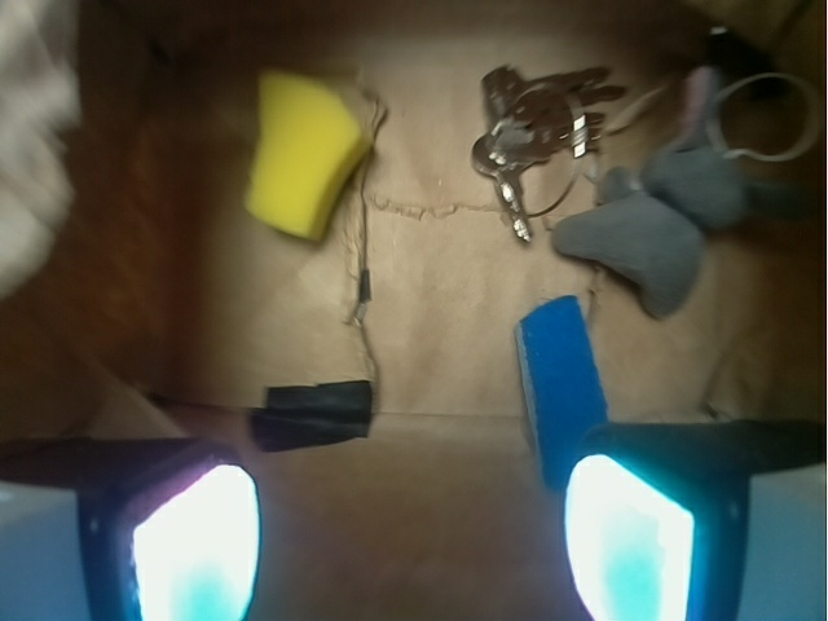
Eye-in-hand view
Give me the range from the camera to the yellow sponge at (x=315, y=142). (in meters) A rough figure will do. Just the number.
0.15
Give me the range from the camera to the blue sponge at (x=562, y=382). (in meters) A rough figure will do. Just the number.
0.16
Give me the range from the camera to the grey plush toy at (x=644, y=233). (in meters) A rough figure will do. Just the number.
0.15
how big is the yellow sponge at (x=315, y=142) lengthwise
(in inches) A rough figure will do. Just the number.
2
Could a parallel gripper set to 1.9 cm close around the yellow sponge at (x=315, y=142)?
No.
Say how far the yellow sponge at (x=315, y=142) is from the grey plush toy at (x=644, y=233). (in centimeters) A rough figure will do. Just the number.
12
